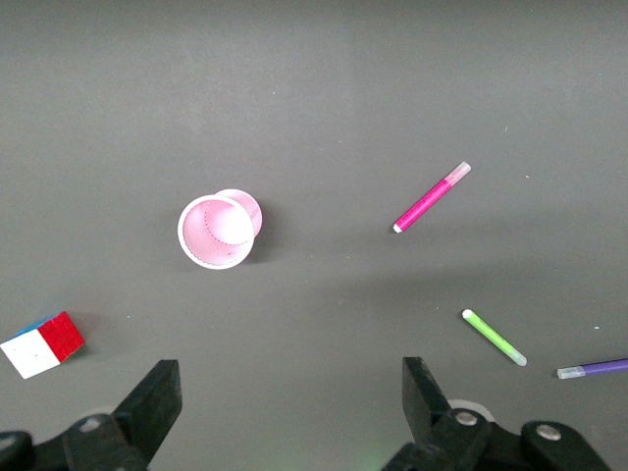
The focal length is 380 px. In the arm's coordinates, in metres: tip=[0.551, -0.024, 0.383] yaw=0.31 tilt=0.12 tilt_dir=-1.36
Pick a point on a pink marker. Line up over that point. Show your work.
Pink marker: at (461, 171)
Where the gripper would land: (312, 227)
Error right in the picture ≈ 0.208 m
Error up in the picture ≈ 0.075 m
Picture right, in the arm's axes = (cos(yaw), sin(yaw)) = (cos(0.31), sin(0.31)) = (0.952, 0.305)
Picture up, in the arm's axes = (-sin(yaw), cos(yaw)) = (-0.305, 0.952)
Move = error right · picture right + error up · picture up = 0.208 · (0.952, 0.305) + 0.075 · (-0.305, 0.952) = (0.175, 0.135) m
Target = tip + move = (0.551, -0.024) + (0.175, 0.135) = (0.726, 0.111) m
Distance to move = √(0.175² + 0.135²) = 0.221 m
Lined up to begin with (within 0.02 m)? 0.221 ≥ 0.02, so no
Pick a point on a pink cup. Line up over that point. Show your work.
Pink cup: at (221, 223)
Where the gripper would land: (312, 227)
Error right in the picture ≈ -0.130 m
Error up in the picture ≈ 0.010 m
Picture right, in the arm's axes = (cos(yaw), sin(yaw)) = (cos(0.31), sin(0.31)) = (0.952, 0.305)
Picture up, in the arm's axes = (-sin(yaw), cos(yaw)) = (-0.305, 0.952)
Move = error right · picture right + error up · picture up = -0.130 · (0.952, 0.305) + 0.010 · (-0.305, 0.952) = (-0.127, -0.030) m
Target = tip + move = (0.551, -0.024) + (-0.127, -0.030) = (0.424, -0.054) m
Distance to move = √((-0.127)² + (-0.030)²) = 0.130 m
Lined up to begin with (within 0.02 m)? 0.130 ≥ 0.02, so no
